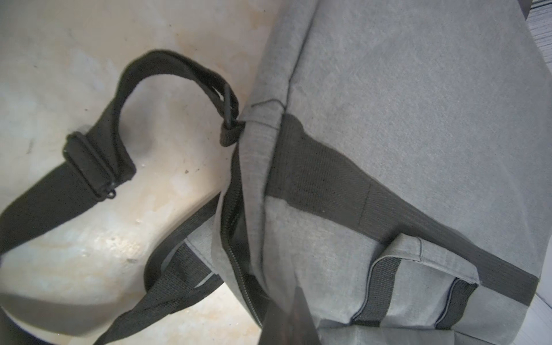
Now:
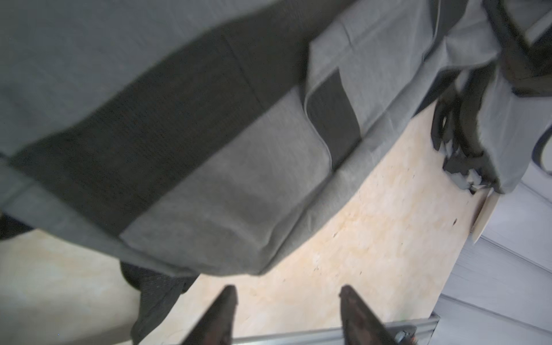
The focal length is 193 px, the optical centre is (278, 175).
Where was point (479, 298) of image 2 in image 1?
out of view
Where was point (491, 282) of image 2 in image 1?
out of view
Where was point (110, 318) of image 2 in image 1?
out of view
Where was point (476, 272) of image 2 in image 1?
out of view
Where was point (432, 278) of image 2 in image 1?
out of view
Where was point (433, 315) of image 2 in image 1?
out of view
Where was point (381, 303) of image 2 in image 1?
out of view
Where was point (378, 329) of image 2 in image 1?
on the gripper
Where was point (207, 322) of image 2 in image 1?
on the gripper
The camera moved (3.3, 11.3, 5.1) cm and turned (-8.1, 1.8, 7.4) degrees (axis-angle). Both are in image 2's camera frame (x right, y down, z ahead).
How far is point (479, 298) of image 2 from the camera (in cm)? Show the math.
Match in image 1: out of view, so can't triangulate
Depth by eye ≈ 58.9 cm
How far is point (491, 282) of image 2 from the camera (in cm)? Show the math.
Match in image 1: out of view, so can't triangulate
Depth by eye ≈ 57.9 cm
